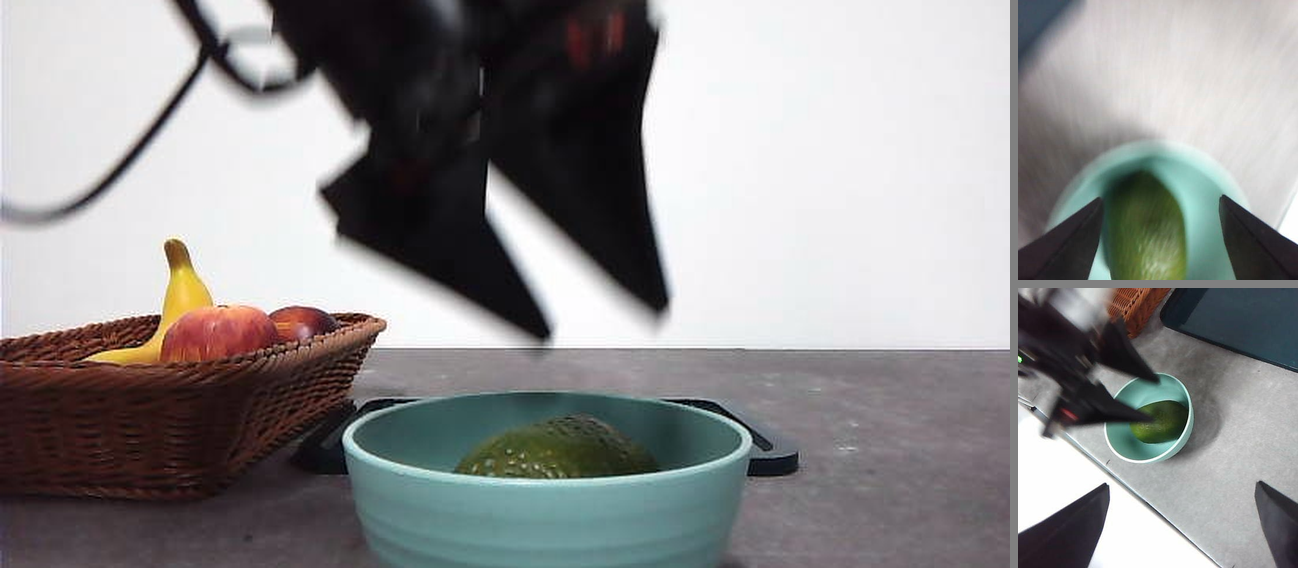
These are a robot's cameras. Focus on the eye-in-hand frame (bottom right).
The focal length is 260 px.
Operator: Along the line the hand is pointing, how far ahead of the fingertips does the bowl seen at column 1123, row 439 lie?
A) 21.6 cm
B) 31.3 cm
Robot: A) 21.6 cm
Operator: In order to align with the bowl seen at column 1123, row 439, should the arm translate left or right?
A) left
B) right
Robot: A) left
